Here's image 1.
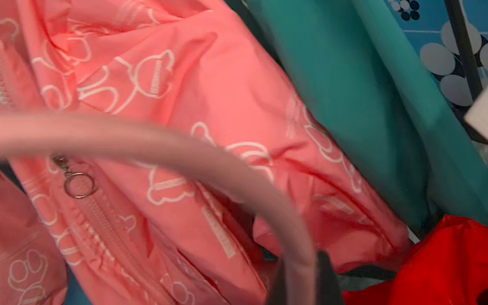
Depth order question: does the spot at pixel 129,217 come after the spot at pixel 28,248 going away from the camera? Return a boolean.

False

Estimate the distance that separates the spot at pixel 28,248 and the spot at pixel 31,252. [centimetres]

About 0.6 centimeters.

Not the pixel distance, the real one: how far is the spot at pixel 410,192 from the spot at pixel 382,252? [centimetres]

About 6.1 centimeters.

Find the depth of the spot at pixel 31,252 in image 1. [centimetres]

About 48.0 centimeters.

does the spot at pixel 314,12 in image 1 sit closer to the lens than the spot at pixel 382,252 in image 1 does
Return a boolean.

True

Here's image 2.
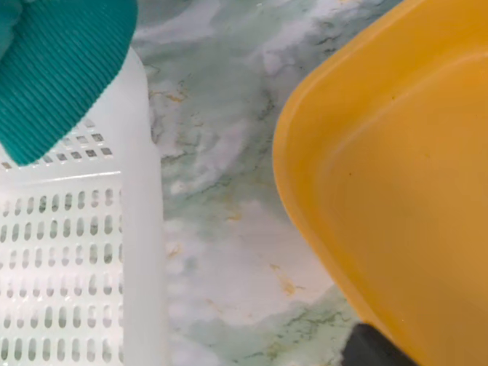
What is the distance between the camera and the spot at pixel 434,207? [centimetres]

About 27.8 centimeters.

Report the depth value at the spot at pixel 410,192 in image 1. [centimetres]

About 25.9 centimeters.

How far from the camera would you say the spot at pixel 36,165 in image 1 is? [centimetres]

About 31.4 centimeters.

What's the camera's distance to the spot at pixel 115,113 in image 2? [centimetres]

About 19.7 centimeters.

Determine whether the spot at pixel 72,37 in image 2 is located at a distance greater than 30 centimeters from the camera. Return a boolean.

False

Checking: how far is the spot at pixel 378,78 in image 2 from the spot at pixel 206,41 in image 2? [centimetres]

About 10.9 centimeters.

